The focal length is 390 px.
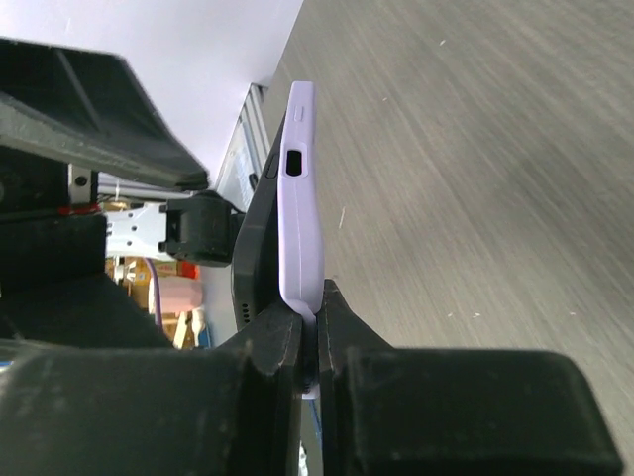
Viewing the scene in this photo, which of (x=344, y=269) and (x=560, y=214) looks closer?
(x=560, y=214)

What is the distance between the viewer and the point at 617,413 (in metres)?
0.187

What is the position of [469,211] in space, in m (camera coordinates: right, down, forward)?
(0.105, -0.018, 0.270)

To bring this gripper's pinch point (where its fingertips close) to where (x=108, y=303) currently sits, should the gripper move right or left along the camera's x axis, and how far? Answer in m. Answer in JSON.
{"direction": "left", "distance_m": 0.106}

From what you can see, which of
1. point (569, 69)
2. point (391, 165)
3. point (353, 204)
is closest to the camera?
point (569, 69)

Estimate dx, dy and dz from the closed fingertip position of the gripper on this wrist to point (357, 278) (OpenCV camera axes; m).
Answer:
(0.041, 0.022, 0.234)

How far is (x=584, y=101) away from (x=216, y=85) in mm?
607

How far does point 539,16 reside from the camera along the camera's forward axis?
231mm

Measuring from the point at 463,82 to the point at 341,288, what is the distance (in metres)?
0.224

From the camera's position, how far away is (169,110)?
0.695m

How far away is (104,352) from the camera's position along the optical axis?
0.034 metres

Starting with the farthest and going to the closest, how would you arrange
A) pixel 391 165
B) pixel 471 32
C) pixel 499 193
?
pixel 391 165, pixel 471 32, pixel 499 193

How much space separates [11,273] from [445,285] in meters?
0.262

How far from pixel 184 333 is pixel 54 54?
853mm

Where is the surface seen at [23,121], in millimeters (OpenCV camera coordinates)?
(-94, -37, 122)

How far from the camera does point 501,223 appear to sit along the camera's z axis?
0.811 ft

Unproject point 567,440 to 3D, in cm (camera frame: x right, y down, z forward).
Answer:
(1.9, 1.5, 2.9)

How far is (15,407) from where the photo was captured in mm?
31

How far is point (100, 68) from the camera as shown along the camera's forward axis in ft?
0.527

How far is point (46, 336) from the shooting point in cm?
17.2

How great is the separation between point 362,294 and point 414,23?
0.245m

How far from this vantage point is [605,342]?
19.3cm

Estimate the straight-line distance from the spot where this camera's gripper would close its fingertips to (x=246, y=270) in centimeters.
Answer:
5.1

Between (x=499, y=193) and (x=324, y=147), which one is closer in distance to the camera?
(x=499, y=193)

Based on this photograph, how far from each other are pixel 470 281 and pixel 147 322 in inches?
8.04

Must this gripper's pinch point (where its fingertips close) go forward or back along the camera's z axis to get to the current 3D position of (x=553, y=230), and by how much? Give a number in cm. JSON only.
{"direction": "forward", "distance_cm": 6.9}

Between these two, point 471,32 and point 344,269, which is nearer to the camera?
point 471,32
